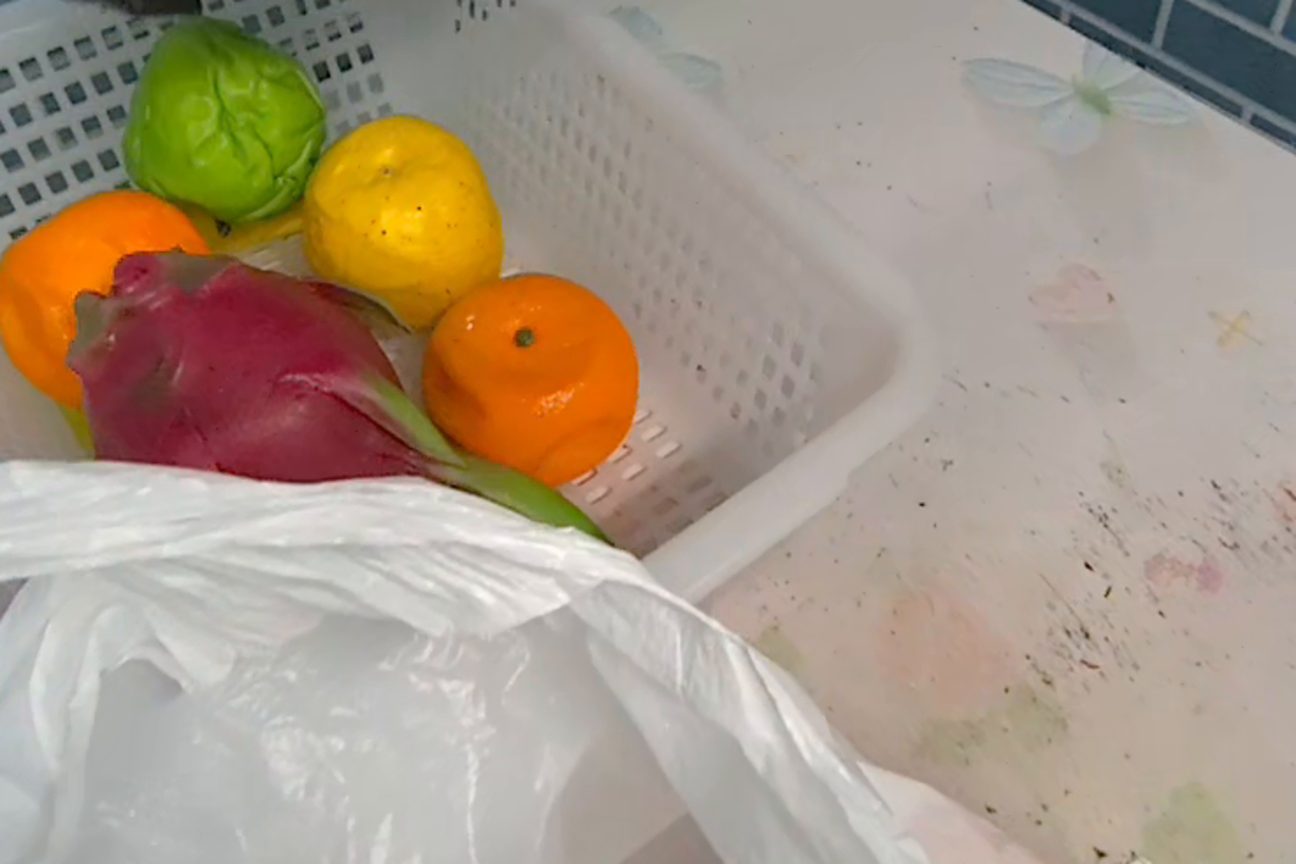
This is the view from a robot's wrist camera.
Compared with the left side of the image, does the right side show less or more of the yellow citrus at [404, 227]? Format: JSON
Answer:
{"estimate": "less"}
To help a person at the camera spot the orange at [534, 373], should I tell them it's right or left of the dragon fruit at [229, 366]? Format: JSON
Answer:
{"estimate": "right"}
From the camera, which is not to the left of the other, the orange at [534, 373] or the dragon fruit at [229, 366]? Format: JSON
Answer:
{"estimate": "the orange"}
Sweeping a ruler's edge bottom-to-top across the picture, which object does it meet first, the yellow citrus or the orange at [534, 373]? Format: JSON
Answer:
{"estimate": "the orange"}
